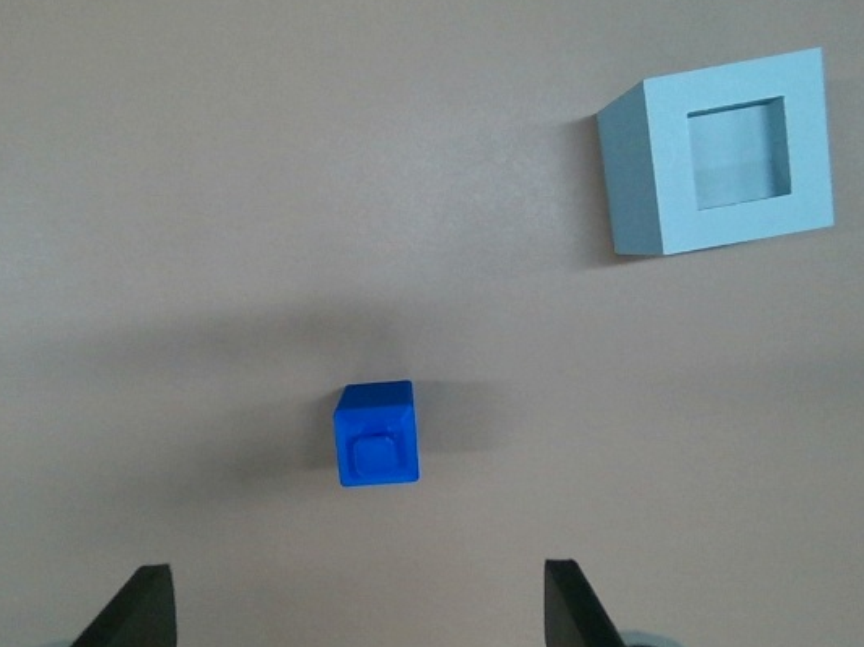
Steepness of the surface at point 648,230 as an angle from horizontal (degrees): 88
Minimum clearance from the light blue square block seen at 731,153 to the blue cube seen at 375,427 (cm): 15.0
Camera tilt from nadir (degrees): 6
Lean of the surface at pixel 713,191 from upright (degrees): 89
